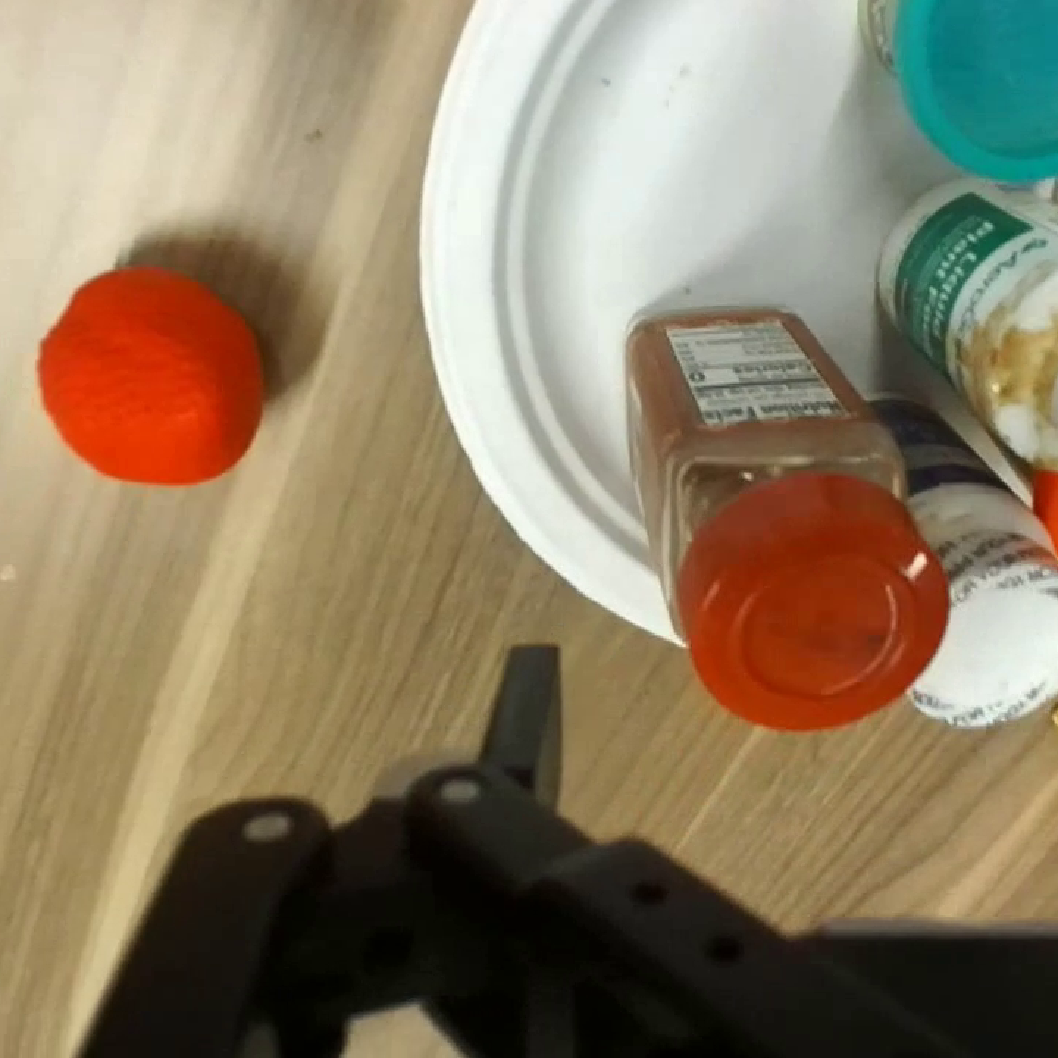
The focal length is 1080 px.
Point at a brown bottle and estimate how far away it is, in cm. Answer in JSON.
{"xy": [798, 567], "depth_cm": 16.9}
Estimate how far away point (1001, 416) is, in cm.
19.4
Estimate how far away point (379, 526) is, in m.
0.28
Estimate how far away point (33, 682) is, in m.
0.29
